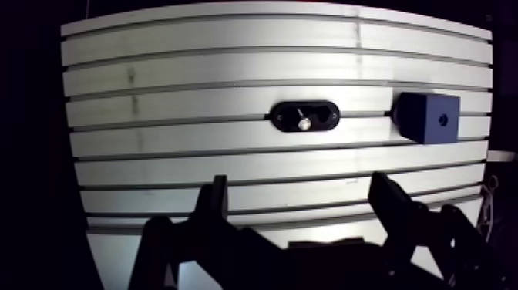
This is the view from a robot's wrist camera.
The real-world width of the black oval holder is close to 4 centimetres.
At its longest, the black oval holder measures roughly 11 centimetres.
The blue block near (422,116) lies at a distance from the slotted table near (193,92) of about 34 centimetres.
